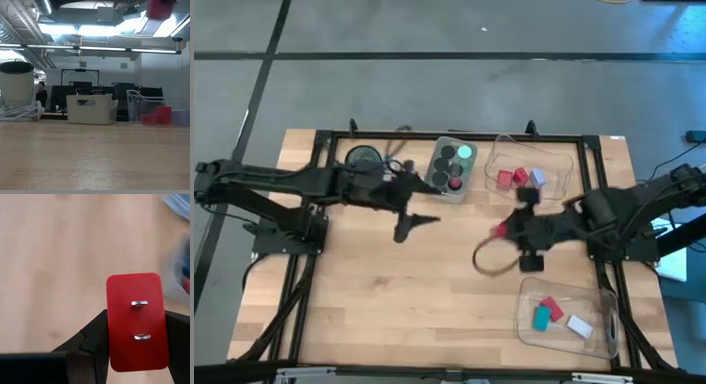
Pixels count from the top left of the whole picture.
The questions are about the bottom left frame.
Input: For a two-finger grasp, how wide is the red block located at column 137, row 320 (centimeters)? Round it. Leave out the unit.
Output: 3
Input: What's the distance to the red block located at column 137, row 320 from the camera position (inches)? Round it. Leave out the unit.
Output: 3
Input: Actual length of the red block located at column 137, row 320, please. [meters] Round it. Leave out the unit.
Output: 0.05
